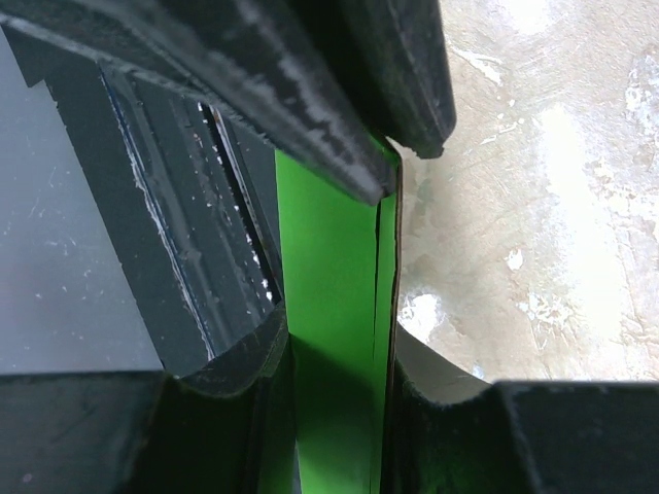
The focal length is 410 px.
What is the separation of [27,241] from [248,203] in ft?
0.67

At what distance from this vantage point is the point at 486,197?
21.3 cm

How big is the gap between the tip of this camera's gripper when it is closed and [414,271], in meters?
0.10

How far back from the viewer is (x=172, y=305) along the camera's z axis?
11.35 inches

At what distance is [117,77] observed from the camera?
0.26m

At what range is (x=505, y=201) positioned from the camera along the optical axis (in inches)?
8.29

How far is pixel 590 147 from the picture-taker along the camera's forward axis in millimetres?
192

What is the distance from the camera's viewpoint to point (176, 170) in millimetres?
267

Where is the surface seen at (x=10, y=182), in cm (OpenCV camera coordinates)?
(-25.6, -5.5, 31.3)

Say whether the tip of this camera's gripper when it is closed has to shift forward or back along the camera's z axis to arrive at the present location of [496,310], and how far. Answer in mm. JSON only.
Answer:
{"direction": "forward", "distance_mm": 76}

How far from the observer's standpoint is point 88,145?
0.923ft

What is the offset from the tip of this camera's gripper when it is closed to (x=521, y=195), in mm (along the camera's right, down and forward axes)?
(96, -48, 58)

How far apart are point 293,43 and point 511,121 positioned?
194 mm

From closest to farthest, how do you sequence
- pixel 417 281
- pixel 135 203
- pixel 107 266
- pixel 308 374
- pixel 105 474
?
pixel 105 474
pixel 308 374
pixel 417 281
pixel 135 203
pixel 107 266

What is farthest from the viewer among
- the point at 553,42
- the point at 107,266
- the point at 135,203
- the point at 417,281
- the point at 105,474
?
the point at 107,266

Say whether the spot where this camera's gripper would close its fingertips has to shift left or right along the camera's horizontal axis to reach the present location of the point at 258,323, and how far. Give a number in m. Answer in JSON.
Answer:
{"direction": "left", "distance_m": 0.020}

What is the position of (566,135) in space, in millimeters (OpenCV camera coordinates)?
(111, -57, 194)

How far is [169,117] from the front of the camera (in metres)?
0.26

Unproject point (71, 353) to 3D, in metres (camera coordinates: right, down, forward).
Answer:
(-0.225, 0.085, 0.338)

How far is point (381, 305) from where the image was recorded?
0.297ft

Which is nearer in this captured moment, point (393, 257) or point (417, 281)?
point (393, 257)

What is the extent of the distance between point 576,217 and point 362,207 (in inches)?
6.45

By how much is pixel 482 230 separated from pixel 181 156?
19.2cm

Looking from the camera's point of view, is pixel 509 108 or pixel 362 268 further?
pixel 509 108

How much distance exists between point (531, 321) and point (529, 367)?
0.03 m

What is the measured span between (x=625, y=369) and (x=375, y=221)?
20.3 centimetres

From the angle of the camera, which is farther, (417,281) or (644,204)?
(417,281)
